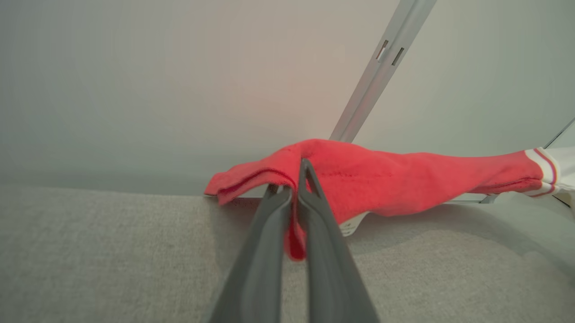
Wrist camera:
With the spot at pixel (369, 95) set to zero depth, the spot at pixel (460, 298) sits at -0.26 meters.
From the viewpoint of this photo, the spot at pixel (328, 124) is 0.46 meters away.
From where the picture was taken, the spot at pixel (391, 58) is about 0.40 meters away.
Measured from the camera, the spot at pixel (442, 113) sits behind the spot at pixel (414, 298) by 0.36 meters.
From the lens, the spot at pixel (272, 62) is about 0.35 meters away.
